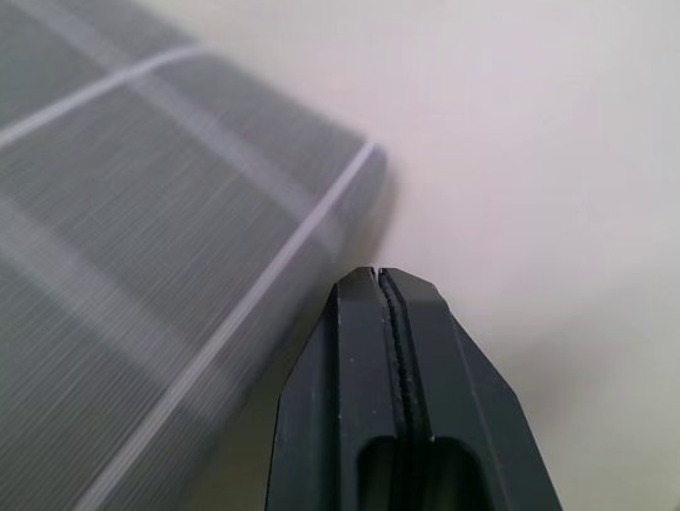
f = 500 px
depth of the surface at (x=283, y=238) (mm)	83
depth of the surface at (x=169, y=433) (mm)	68
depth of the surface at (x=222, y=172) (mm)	86
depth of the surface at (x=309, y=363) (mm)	67
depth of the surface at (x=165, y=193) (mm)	81
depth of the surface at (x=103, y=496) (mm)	64
